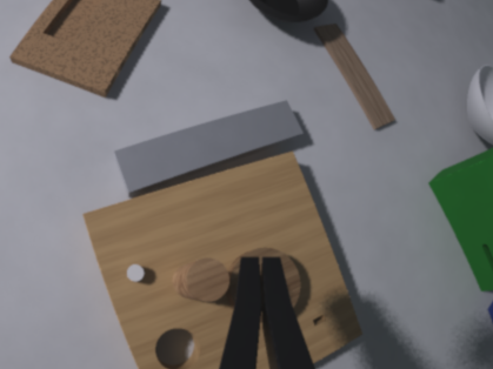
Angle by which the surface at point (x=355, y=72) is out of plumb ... 90 deg
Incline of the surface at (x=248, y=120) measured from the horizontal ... 0 deg
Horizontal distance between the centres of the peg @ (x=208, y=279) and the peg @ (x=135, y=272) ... 3.2 cm
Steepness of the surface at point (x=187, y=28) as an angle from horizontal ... 0 deg
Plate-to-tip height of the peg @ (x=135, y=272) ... 0.7 cm
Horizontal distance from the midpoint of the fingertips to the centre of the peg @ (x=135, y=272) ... 5.0 cm
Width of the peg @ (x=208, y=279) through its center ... 2.0 cm
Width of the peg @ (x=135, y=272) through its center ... 1.0 cm
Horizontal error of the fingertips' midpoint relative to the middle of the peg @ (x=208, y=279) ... 1.9 cm
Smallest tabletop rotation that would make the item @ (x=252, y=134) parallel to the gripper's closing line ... 25 deg
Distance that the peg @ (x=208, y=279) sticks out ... 5.0 cm
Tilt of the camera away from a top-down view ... 25 deg
